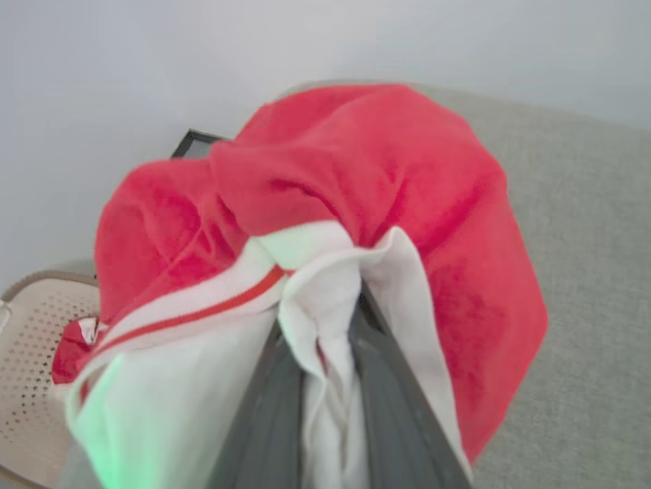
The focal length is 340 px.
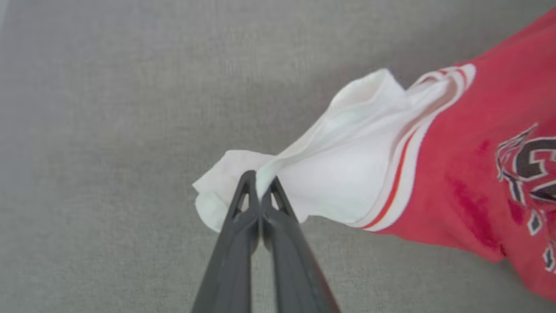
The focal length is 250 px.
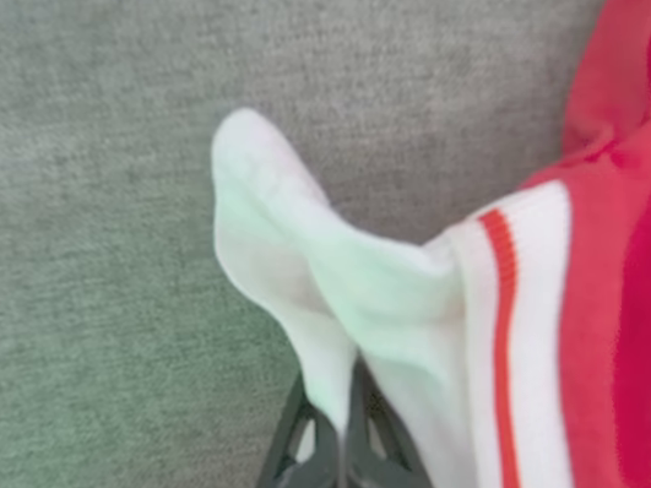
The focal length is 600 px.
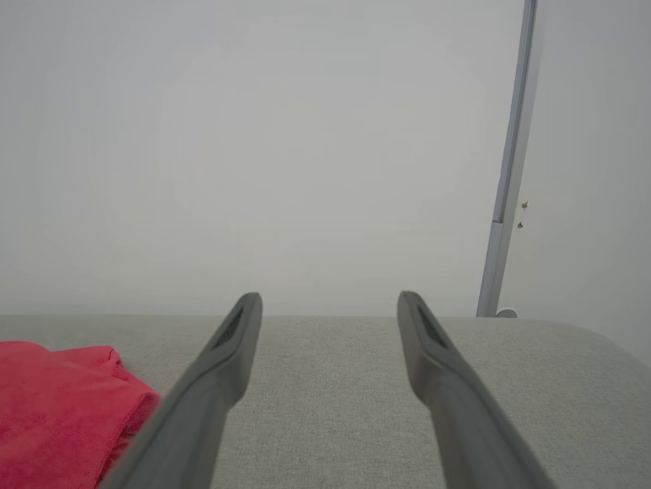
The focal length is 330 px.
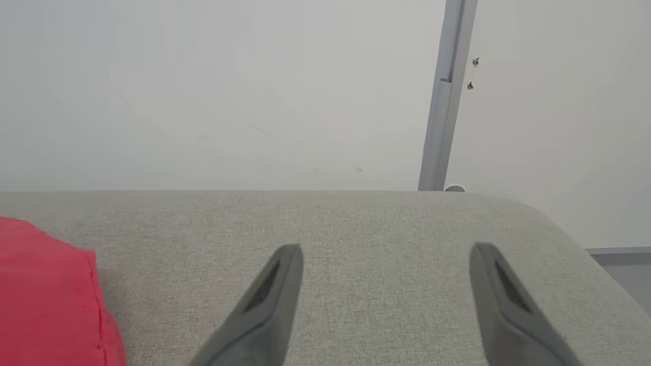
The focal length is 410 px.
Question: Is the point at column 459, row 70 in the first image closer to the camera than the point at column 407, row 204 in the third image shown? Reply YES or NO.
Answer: NO

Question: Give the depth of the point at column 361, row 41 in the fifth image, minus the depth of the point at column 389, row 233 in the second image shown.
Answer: 35.8 cm

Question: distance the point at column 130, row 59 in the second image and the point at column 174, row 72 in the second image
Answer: ~4.7 cm

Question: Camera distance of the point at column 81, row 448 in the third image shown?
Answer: ~10.7 cm

